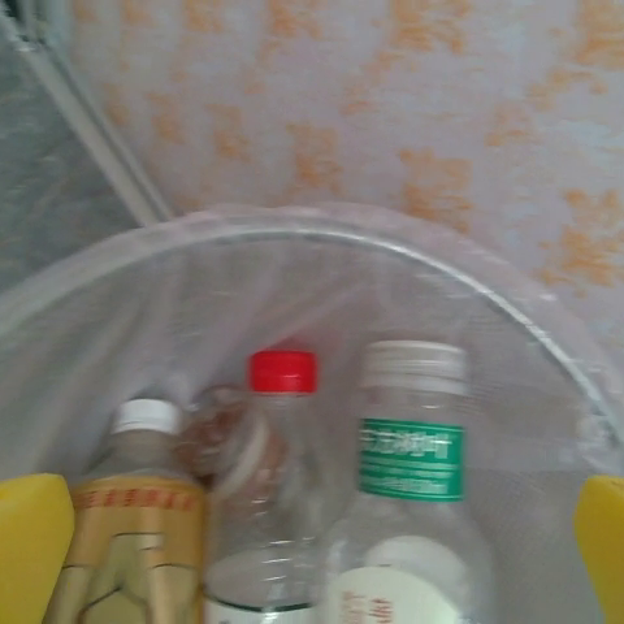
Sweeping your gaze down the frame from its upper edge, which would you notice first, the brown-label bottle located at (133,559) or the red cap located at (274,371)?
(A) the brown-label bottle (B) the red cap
(B) the red cap
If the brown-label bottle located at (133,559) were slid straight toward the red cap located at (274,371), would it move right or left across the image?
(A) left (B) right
(B) right
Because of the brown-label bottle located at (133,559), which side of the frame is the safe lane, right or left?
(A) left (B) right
(B) right
